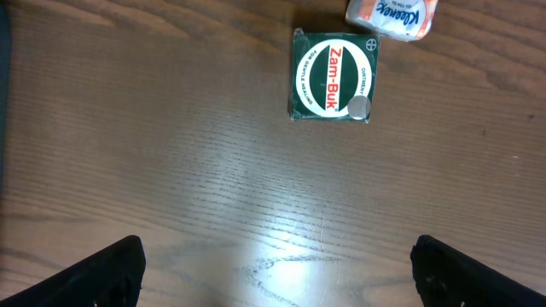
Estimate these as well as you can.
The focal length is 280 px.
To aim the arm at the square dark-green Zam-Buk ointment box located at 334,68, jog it 4 centimeters to the right and 4 centimeters up.
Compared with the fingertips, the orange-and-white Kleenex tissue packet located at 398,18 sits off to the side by 8 centimeters to the right.
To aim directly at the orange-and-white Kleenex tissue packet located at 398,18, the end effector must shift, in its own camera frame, up.
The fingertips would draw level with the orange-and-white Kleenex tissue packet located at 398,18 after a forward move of 14 centimeters.
